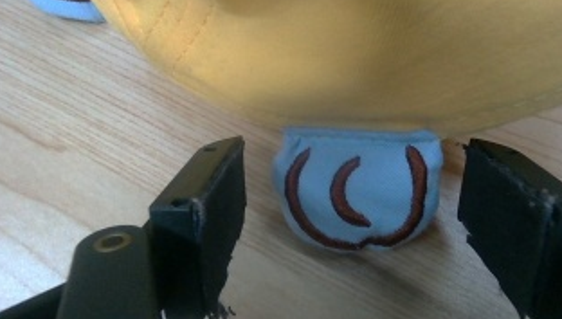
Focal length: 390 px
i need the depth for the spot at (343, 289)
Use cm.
10.8 cm

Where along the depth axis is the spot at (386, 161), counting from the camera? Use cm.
9.9 cm

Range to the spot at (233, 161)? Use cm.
8.4 cm

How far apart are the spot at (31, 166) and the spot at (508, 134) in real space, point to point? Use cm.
15.0 cm

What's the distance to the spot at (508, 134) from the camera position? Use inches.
4.7 in

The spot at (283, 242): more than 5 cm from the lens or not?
Yes

